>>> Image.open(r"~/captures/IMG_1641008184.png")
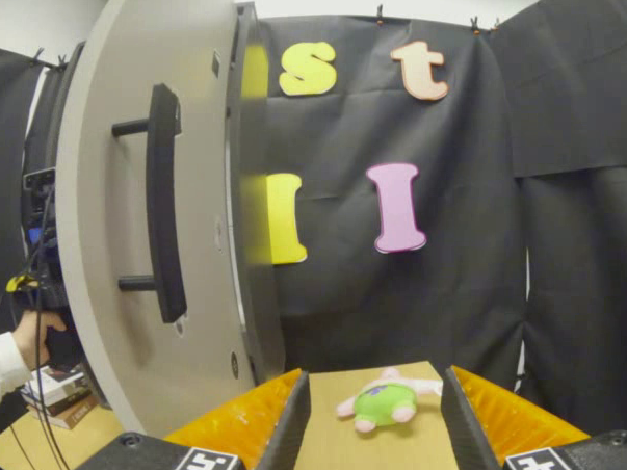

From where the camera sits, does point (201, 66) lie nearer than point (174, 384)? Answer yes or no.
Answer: No.
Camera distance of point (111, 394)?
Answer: Approx. 0.130 m.
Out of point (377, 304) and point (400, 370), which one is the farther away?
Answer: Point (377, 304).
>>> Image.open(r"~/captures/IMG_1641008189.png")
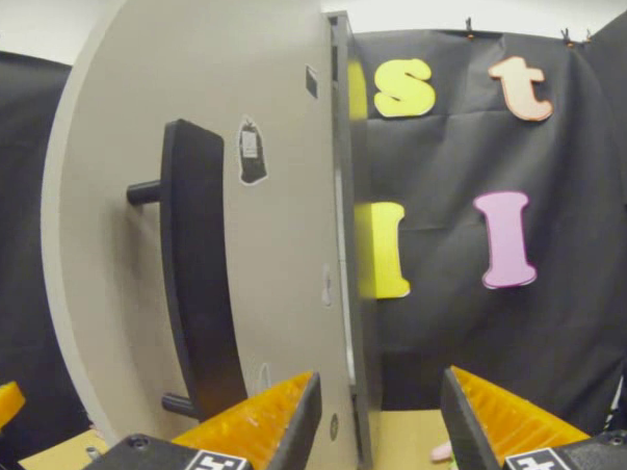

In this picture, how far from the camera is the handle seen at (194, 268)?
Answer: Approx. 0.144 m.
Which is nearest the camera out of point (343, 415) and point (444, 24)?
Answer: Point (343, 415).
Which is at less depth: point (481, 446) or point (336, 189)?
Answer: Point (481, 446).
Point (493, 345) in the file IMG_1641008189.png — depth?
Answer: Approx. 0.795 m.
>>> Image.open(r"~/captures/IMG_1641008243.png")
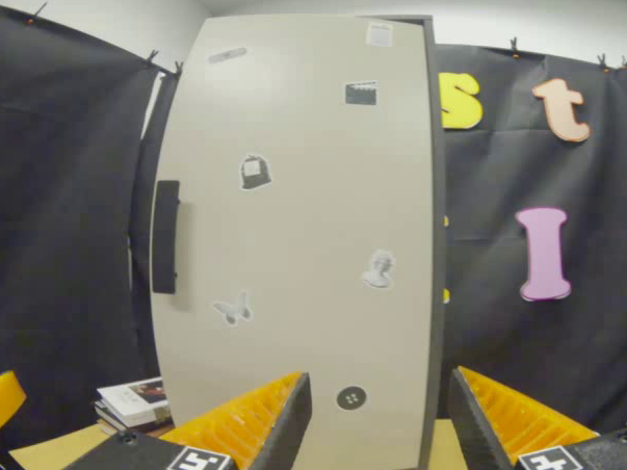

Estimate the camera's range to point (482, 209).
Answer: Approx. 0.858 m.
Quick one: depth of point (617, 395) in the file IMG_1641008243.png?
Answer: Approx. 0.602 m.
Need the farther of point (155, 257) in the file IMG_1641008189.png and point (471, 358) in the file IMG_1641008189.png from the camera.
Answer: Point (471, 358) in the file IMG_1641008189.png.
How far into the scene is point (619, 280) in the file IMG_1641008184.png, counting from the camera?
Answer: Approx. 0.535 m.
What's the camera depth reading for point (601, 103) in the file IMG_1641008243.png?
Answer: Approx. 0.710 m.
